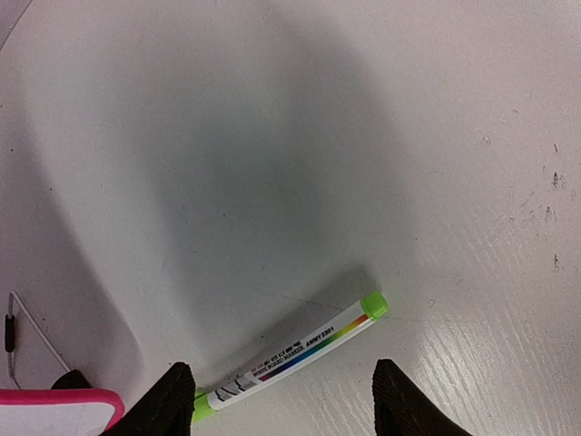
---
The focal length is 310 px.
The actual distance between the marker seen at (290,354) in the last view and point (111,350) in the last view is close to 12.5 cm.
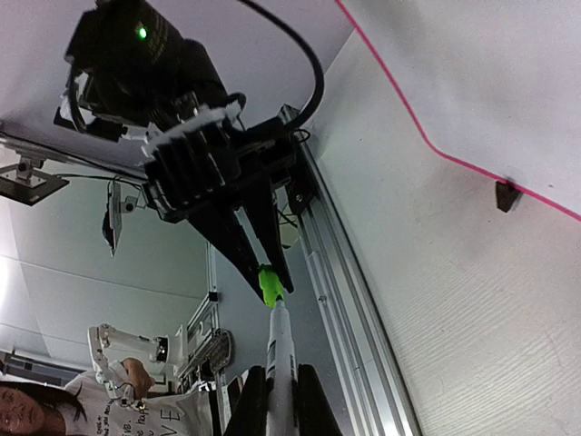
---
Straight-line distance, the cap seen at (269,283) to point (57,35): 69.7 cm.
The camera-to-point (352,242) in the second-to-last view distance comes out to 12.2 cm.
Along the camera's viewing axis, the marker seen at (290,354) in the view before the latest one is 12.2 cm out.
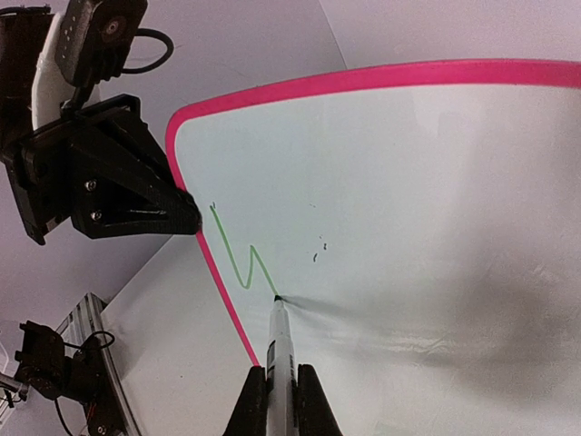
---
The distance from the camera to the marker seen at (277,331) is 11.3 cm.
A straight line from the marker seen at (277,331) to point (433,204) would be 7.2 cm long.
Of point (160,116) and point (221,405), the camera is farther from point (160,116).
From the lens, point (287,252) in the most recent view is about 12.8 cm away.
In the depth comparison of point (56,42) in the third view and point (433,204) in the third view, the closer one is point (433,204) in the third view.
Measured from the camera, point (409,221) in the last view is 8.9 cm away.
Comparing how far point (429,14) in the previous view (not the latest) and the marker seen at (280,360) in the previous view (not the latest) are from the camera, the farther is point (429,14) in the previous view (not the latest).
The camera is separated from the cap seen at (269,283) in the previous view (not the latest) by 18.7 cm.
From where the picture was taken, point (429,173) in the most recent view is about 7.8 cm away.
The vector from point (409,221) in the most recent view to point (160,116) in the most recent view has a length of 50.5 cm.
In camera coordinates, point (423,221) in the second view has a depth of 34.9 cm.
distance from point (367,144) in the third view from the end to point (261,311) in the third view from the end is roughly 8.3 cm
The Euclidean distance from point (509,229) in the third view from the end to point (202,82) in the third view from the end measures 15.2 cm.
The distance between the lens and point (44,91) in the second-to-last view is 54.5 cm.
